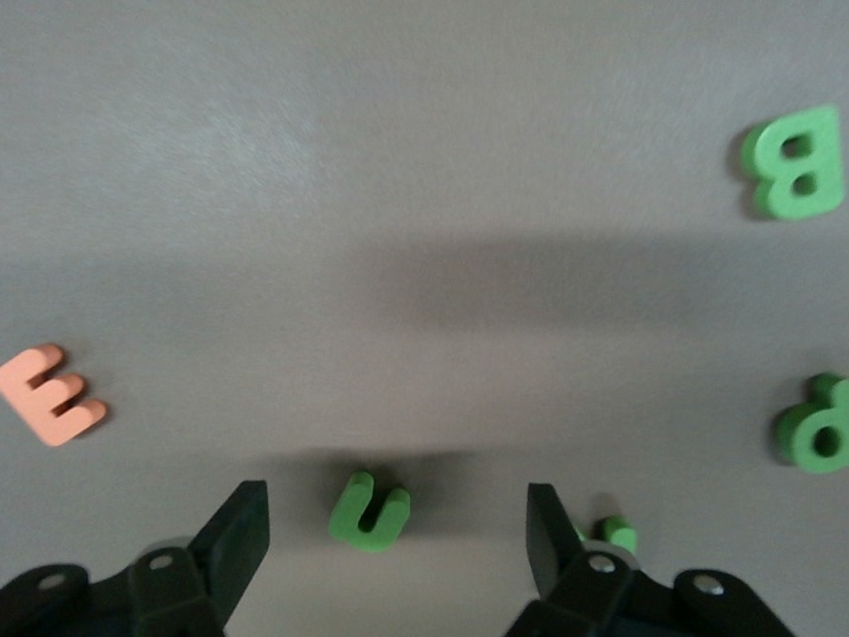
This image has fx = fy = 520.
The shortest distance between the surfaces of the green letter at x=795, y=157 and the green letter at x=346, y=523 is 147 mm.
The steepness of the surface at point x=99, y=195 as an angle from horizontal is 0 deg.
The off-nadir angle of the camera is 12 deg.
